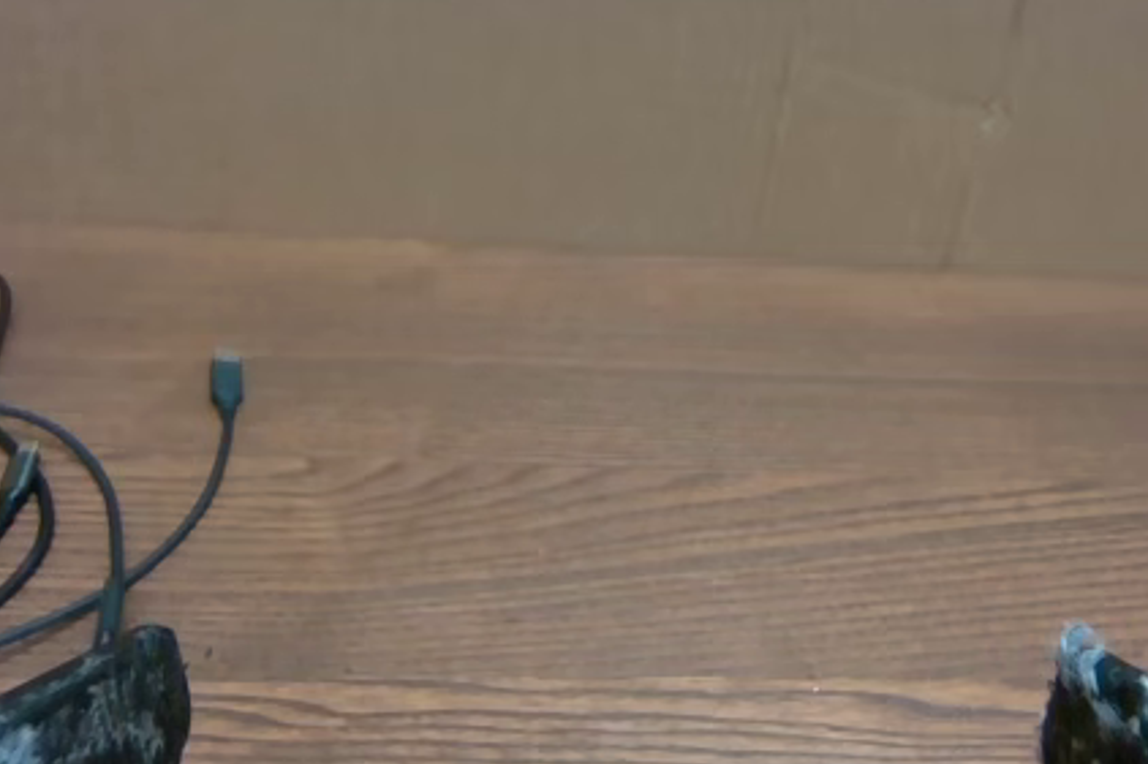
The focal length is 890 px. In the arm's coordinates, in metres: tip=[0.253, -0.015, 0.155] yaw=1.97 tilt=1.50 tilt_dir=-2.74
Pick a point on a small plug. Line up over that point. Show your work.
Small plug: pixel (229, 368)
Going straight down, the gripper lands: below the image
Error right in the image ≈ -0.177 m
Error up in the image ≈ 0.296 m
Image right, in the arm's axes = (cos(yaw), sin(yaw)) = (cos(1.97), sin(1.97)) = (-0.389, 0.921)
Image up, in the arm's axes = (-sin(yaw), cos(yaw)) = (-0.921, -0.389)
Move = error right × image right + error up × image up = -0.177 × (-0.389, 0.921) + 0.296 × (-0.921, -0.389) = (-0.204, -0.278) m
Goal = tip + move = (0.253, -0.015) + (-0.204, -0.278) = (0.049, -0.293) m
Length of the move = √((-0.204)² + (-0.278)²) = 0.345 m
Lined up to begin with (within 0.02 m)? 0.345 ≥ 0.02, so no
